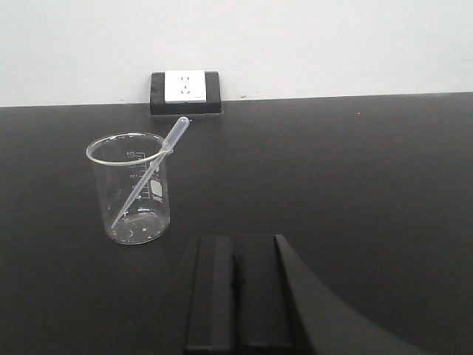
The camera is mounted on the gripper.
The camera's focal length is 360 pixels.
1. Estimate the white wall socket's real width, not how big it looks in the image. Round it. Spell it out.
nine centimetres
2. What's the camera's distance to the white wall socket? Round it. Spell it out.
seventy-eight centimetres
